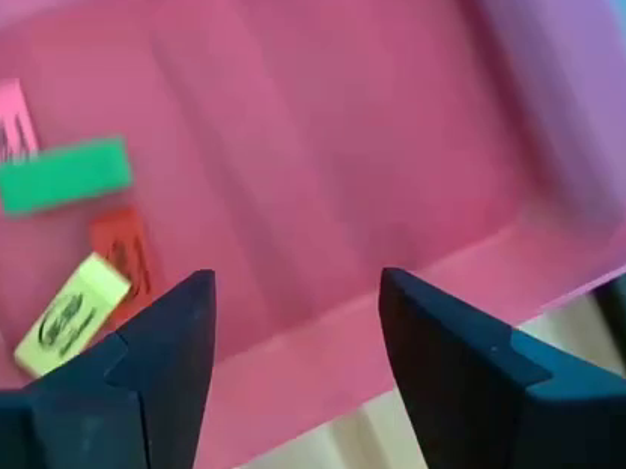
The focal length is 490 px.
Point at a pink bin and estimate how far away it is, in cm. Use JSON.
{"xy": [366, 89], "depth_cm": 22.0}
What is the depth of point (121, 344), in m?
0.069
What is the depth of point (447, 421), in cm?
7.8
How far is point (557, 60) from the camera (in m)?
0.195
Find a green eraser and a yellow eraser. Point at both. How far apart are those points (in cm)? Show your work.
Green eraser: at (83, 172), depth ~ 19.2 cm
Yellow eraser: at (89, 296), depth ~ 19.0 cm
Gap in the image plane ~ 4.9 cm
Depth gap = 19.2 - 19.0 = 0.2 cm
Total distance = sqrt(gap in the image plane**2 + depth gap**2) = sqrt(4.9**2 + 0.2**2) = 4.9 cm
